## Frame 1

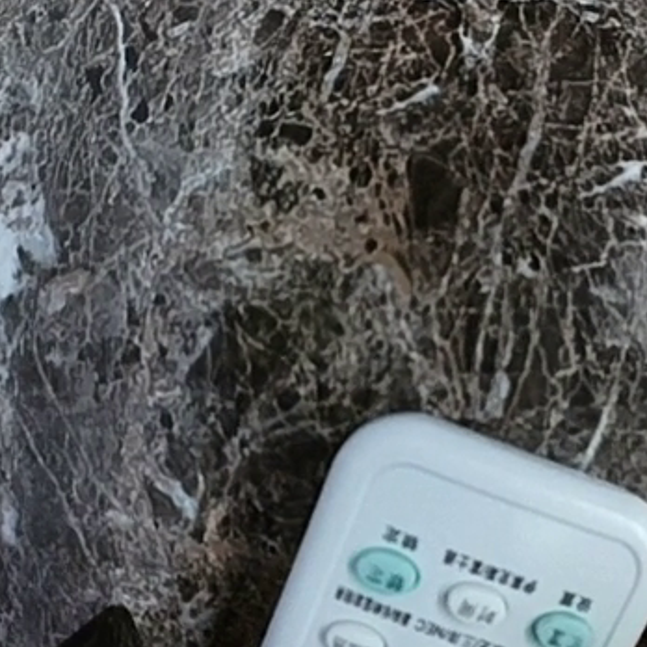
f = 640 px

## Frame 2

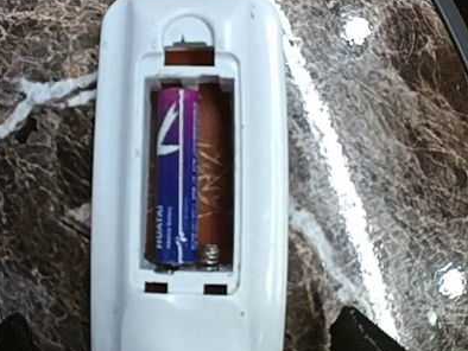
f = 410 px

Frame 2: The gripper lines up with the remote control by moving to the left.
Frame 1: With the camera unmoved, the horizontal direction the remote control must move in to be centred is left.
